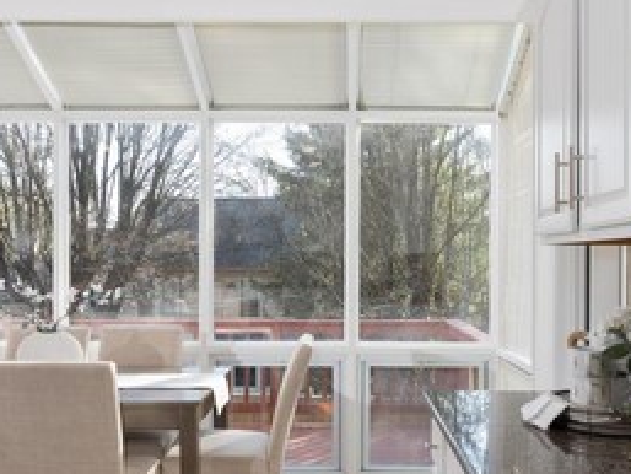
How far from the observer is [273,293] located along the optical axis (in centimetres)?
470

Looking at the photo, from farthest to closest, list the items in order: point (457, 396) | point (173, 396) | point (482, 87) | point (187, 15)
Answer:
point (482, 87) > point (187, 15) > point (173, 396) > point (457, 396)

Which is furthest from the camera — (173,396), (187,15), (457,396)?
(187,15)

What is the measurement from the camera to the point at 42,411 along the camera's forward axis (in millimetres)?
2736

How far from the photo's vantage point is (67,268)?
4.75 m

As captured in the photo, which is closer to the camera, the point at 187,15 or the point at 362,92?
the point at 187,15

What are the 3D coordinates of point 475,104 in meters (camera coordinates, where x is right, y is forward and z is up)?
(0.93, 4.61, 0.76)

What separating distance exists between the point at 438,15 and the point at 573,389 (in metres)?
2.20

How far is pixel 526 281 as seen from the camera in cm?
403

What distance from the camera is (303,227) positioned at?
468 cm

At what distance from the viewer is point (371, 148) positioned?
4.68 metres

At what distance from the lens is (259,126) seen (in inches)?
187

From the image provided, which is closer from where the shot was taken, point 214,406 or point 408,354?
point 214,406

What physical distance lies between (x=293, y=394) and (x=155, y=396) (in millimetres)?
578

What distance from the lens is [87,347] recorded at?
405 cm

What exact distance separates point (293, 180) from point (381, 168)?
1.71 feet

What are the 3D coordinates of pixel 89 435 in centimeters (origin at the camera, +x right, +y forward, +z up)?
(-77, 275, -68)

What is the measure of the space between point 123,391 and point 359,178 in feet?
6.65

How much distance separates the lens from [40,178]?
15.8 feet

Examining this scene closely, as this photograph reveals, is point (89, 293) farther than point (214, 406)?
Yes

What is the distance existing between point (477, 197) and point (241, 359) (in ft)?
5.43

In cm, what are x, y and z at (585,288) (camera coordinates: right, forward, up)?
(109, 317, -21)

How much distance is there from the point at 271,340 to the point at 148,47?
5.79ft
